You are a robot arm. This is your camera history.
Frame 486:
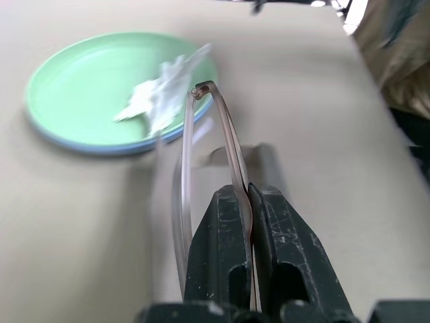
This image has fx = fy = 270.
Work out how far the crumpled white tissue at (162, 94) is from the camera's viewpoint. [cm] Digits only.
27.7
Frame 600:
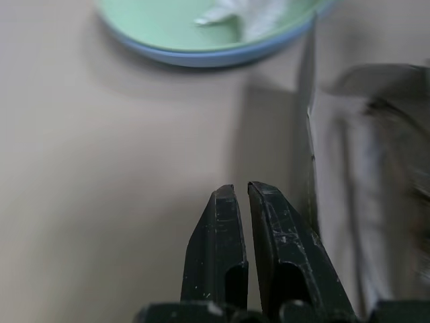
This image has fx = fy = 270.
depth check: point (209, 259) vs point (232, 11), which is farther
point (232, 11)
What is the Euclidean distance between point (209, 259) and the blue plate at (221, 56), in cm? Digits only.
14.7
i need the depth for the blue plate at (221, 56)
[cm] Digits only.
17.6
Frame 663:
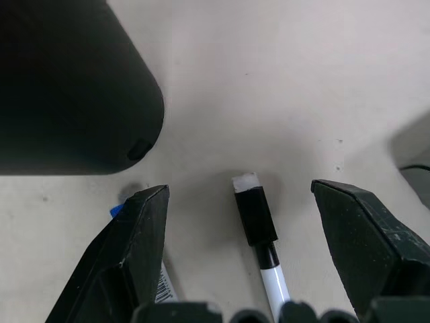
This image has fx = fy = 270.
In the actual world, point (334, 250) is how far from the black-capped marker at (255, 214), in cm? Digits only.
3.9
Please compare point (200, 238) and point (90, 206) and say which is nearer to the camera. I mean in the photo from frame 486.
point (200, 238)
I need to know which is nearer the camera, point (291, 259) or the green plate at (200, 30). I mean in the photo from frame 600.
point (291, 259)
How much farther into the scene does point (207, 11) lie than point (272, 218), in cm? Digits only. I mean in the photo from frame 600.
14.6
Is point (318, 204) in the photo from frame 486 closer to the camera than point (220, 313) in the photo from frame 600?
nope
